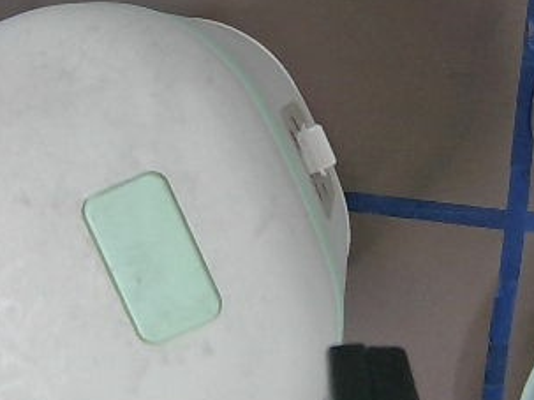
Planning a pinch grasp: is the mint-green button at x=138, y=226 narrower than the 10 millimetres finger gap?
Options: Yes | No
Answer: No
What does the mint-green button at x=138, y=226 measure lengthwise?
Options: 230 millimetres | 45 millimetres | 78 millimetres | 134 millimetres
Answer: 45 millimetres
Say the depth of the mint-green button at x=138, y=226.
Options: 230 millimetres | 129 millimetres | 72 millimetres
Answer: 230 millimetres
